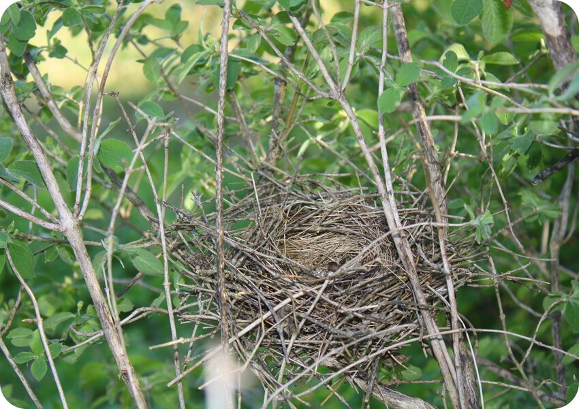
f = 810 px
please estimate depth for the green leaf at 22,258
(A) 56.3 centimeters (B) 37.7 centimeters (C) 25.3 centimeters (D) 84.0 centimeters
(A)
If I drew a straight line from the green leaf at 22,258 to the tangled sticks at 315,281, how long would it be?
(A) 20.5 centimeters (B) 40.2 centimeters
(A)
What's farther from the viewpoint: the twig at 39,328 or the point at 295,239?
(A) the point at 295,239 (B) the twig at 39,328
(A)
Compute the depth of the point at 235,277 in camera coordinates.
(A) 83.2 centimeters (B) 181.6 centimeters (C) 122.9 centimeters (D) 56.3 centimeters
(D)
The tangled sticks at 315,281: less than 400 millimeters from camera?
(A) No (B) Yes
(A)
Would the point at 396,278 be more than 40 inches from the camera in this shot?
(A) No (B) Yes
(A)
